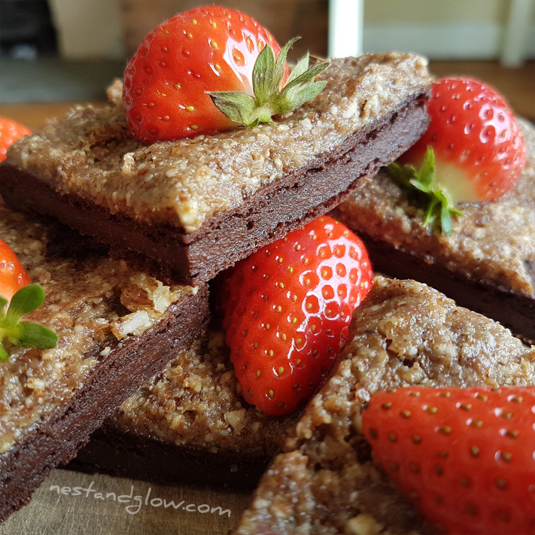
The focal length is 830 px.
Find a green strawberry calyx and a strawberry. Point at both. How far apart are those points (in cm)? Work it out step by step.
Green strawberry calyx: pixel (271, 89), depth: about 13.9 cm
Strawberry: pixel (209, 76), depth: about 13.7 cm
Offset in the image plane: about 1.0 cm
Depth offset = 13.9 - 13.7 = 0.2 cm
Total distance = sqrt(offset in the image plane^2 + depth offset^2) = sqrt(1.0^2 + 0.2^2) = 1.0 cm
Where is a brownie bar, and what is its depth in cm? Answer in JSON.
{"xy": [187, 426], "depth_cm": 14.2}
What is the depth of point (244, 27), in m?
0.14
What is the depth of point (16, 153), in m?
0.15
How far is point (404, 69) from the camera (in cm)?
16.1
